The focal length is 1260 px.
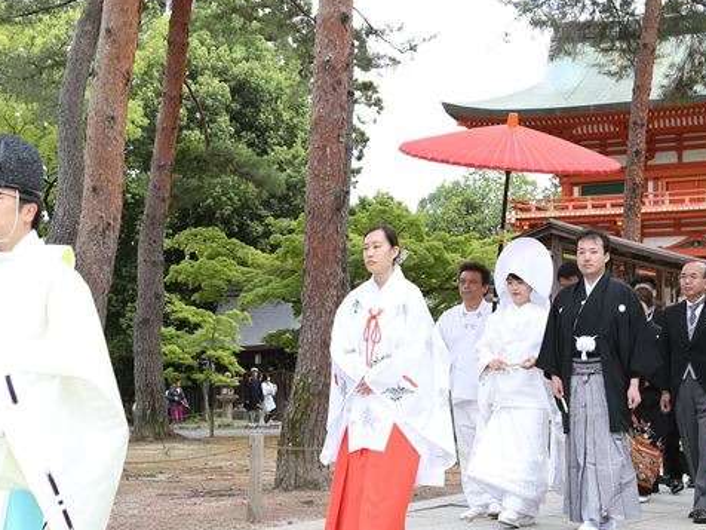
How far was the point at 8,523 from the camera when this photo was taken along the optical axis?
155 inches

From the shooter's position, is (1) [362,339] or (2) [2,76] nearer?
(1) [362,339]

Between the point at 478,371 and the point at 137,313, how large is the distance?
10.0m

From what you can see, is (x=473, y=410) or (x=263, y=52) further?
(x=263, y=52)

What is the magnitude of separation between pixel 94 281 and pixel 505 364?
5103 millimetres

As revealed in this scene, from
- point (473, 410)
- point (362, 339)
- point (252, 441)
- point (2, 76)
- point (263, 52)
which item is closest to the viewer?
point (362, 339)

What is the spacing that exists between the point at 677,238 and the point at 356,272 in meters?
16.1

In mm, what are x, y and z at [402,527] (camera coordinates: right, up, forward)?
(246, -1301, 6181)

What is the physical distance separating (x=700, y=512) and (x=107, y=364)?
5.57 m

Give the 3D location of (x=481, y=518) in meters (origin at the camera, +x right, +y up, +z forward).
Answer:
(0.88, -1.74, 8.54)

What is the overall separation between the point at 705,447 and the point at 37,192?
567 cm

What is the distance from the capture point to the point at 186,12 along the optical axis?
55.4 ft

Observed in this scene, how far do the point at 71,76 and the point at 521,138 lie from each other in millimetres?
8255

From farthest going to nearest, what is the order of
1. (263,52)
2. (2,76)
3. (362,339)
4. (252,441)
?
(263,52), (2,76), (252,441), (362,339)

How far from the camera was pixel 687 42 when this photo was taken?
19.4m

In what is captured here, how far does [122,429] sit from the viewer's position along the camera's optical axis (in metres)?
4.16

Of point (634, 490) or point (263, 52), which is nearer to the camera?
point (634, 490)

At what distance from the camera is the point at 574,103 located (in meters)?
32.2

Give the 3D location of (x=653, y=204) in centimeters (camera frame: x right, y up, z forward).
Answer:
(747, 151, 3121)

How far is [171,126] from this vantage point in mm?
17618

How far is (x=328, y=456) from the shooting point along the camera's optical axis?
648 centimetres

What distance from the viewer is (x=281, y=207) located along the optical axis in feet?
98.5

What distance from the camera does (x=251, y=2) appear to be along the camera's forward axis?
18.3 m
